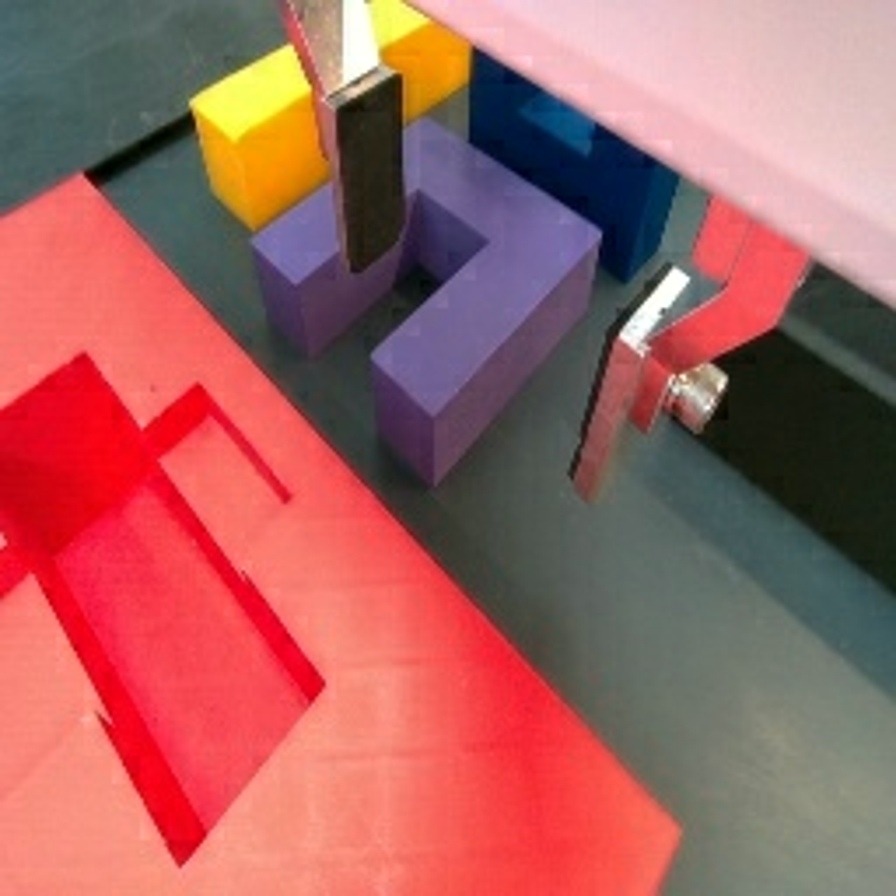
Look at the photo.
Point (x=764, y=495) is zero centimetres above the table.
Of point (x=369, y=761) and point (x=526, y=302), point (x=369, y=761) is higher.
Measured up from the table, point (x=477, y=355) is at three centimetres.
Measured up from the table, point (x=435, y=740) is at five centimetres.
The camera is sixteen centimetres above the table.
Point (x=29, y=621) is four centimetres above the table.
